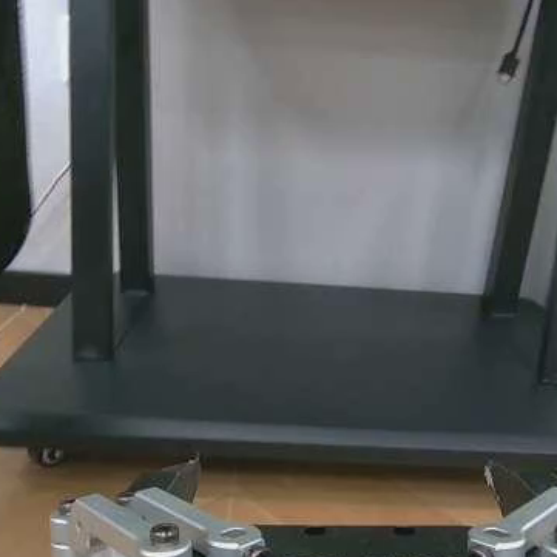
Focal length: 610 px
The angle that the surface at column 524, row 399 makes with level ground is 1°.
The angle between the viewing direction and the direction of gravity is 71°.
